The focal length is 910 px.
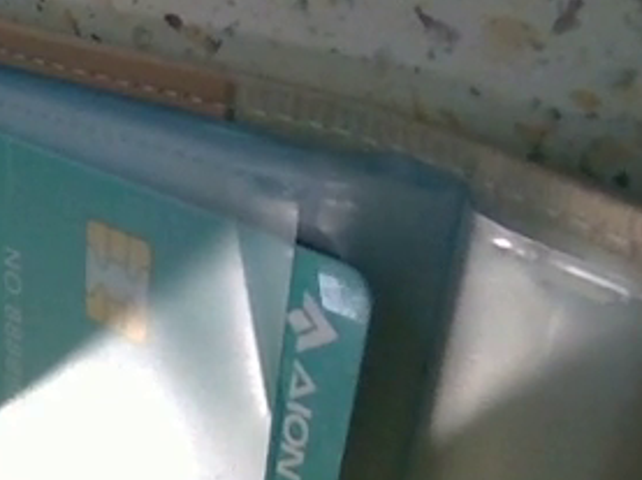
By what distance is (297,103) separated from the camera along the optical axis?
0.086 meters

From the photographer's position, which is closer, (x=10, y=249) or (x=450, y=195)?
(x=450, y=195)

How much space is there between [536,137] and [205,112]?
3.2 centimetres

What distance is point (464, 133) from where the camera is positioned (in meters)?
0.078

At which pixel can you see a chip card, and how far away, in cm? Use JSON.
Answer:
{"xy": [56, 288], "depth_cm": 9.2}

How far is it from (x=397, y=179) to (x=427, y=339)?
13 mm

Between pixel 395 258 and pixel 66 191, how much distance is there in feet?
0.112

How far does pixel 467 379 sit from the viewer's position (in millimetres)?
75

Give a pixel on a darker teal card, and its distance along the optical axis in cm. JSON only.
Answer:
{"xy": [311, 381], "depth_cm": 7.6}

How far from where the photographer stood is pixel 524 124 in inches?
2.98

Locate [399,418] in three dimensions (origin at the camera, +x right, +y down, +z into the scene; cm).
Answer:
(0.7, 1.5, 7.8)

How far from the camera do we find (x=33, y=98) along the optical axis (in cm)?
8.8

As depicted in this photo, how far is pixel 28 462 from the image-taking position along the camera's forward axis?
106mm

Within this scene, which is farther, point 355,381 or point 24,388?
point 24,388

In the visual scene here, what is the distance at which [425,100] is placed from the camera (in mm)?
79

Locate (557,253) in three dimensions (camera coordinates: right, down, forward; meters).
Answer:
(0.017, 0.001, 0.069)

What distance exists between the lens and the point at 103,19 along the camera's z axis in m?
0.095

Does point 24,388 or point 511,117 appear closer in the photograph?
point 511,117
